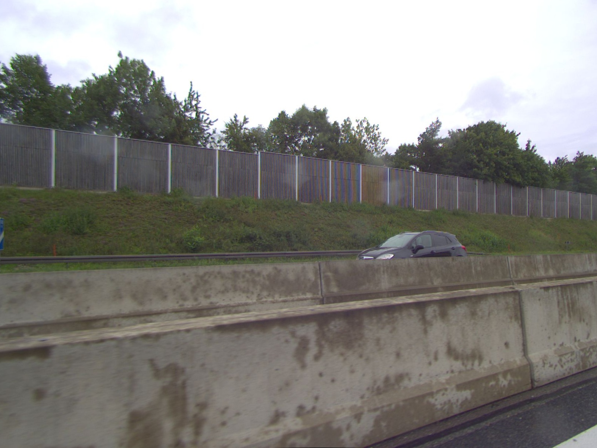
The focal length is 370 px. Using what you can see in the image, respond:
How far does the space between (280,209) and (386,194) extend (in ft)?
49.9

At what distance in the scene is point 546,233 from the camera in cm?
4694

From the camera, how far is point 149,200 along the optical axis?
1148 inches

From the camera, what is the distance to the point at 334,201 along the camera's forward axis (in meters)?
37.6

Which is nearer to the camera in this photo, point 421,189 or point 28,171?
point 28,171

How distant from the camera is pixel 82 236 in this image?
77.9ft

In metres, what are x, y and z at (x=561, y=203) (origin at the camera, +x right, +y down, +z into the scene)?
(45.11, -3.43, 60.20)

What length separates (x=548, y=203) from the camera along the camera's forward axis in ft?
192

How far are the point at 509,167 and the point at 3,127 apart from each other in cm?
5924

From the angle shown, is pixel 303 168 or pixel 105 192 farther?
pixel 303 168

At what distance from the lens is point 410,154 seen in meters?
46.9

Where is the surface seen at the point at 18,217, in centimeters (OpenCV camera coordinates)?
(-994, -23, 1376)

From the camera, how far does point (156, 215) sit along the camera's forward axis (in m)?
27.9

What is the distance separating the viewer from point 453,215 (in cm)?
4445

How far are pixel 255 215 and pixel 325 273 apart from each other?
2464 centimetres

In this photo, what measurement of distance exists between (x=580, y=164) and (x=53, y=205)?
268ft

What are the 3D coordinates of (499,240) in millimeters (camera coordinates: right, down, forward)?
(22410, 1791, 39505)

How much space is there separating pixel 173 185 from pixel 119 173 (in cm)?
410

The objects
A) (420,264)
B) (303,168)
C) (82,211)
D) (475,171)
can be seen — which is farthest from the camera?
(475,171)

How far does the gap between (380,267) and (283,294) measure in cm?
236

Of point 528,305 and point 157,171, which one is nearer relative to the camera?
point 528,305

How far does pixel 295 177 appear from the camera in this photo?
37.4 m

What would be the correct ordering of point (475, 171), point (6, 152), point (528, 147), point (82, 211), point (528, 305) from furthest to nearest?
point (528, 147) → point (475, 171) → point (6, 152) → point (82, 211) → point (528, 305)
